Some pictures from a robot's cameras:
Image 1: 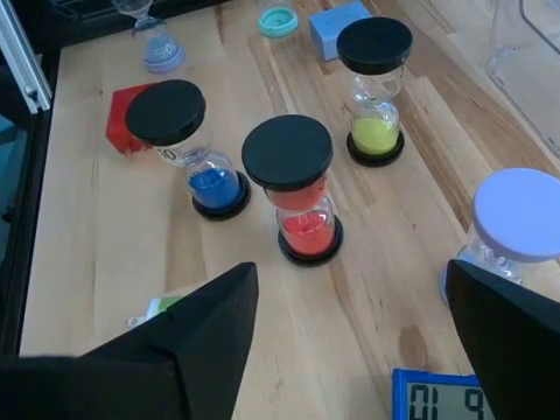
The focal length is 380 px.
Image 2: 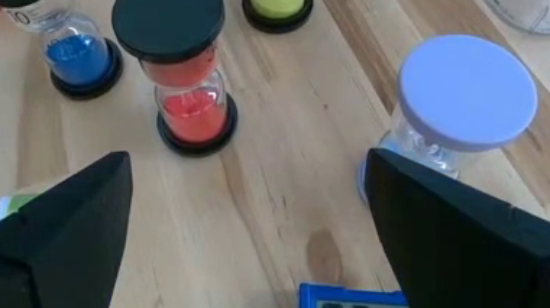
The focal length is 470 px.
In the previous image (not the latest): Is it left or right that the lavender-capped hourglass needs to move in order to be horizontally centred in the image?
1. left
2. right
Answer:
1
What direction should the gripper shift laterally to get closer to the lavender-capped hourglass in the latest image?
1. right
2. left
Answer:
1
